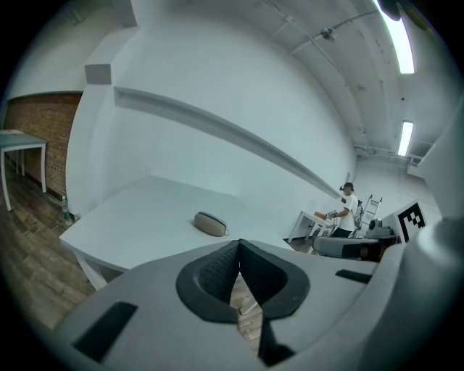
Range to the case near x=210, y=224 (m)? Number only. 0.478
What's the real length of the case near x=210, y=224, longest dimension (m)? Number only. 0.180
